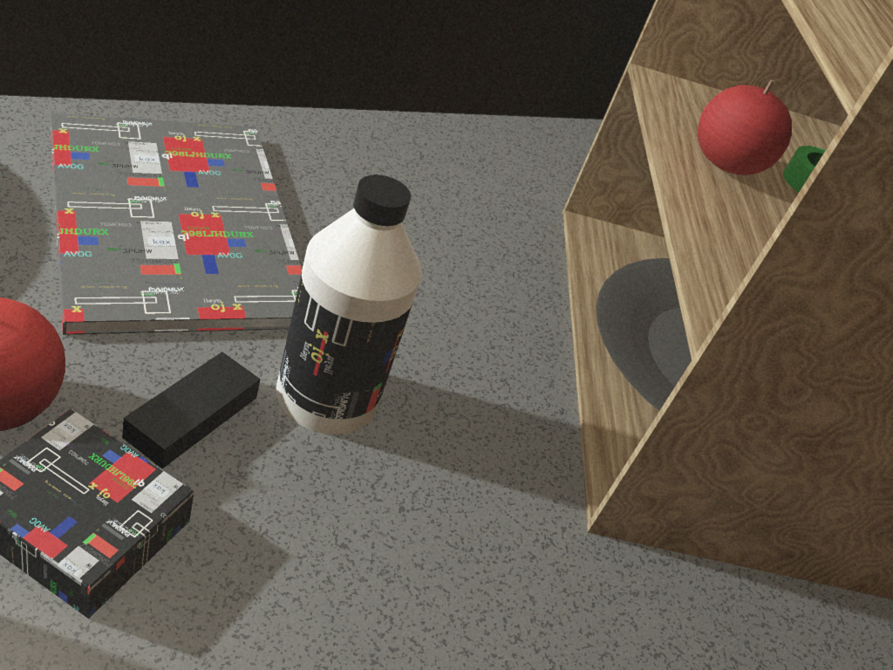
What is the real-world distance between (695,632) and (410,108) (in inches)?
37.70

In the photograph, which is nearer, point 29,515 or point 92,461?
point 29,515

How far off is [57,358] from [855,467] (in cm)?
46.0

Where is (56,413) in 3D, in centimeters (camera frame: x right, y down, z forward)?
(-23.1, 4.6, 54.2)

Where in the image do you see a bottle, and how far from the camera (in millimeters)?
(350,312), 519 millimeters

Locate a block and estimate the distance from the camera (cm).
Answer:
(190, 409), 54.8 cm

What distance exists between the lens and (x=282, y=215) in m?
0.722

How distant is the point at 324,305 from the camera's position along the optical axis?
522mm

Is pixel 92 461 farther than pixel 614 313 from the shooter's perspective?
No

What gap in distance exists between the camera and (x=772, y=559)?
597 millimetres

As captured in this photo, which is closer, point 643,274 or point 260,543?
point 260,543

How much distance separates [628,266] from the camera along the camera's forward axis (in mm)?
786

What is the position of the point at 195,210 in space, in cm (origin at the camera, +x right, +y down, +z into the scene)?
(-19.1, -9.5, 69.7)

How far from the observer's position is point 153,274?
0.633m

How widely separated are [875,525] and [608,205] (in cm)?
38.7

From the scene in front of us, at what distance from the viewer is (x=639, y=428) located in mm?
665

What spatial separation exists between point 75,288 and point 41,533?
8.02 inches

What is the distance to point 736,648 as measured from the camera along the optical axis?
554 mm

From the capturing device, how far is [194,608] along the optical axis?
1.567 ft
